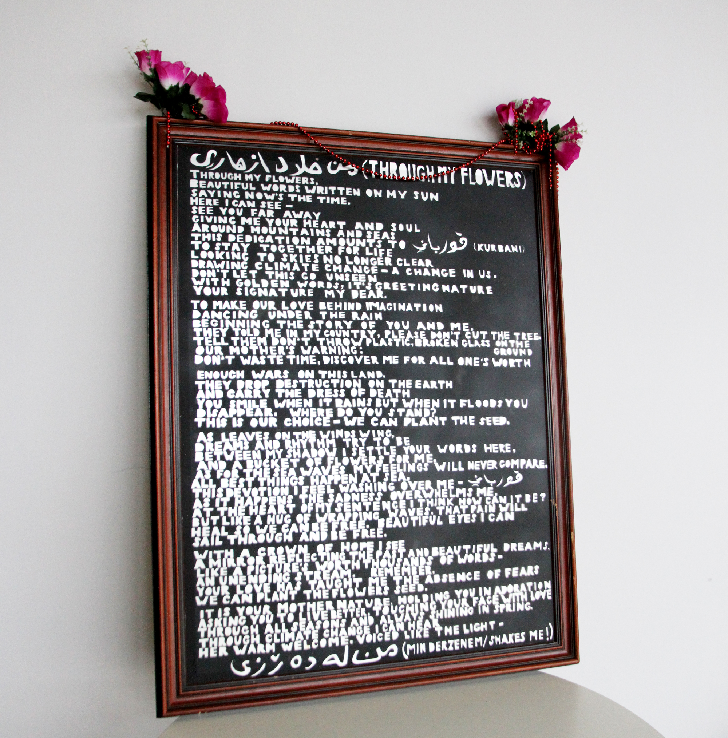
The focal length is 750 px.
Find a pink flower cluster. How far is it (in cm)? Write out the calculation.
Pixel: (184, 77)
Opposite edges: (137, 51), (226, 110)
Span in pixels = sqrt((226 - 137)^2 + (110 - 51)^2) = 107 px
Actual span: about 14.8 cm
Depth = focal length * actual span / span in pixels = 750 * 14.8 / 107 = 103.7 cm
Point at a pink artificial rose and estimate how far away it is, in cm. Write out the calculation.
Pixel: (210, 98)
Opposite edges: (198, 76), (223, 122)
Span in pixels = sqrt((223 - 198)^2 + (122 - 76)^2) = 52 px
Actual span: about 7.2 cm
Depth = focal length * actual span / span in pixels = 750 * 7.2 / 52 = 103.8 cm
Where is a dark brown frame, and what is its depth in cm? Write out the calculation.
Pixel: (170, 440)
Opposite edges: (311, 130), (356, 689)
Span in pixels = sqrt((356 - 311)^2 + (689 - 130)^2) = 561 px
Actual span: about 77.6 cm
Depth = focal length * actual span / span in pixels = 750 * 77.6 / 561 = 103.7 cm
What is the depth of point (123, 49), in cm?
106.5
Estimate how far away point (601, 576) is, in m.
1.160
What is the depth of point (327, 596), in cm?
104.7
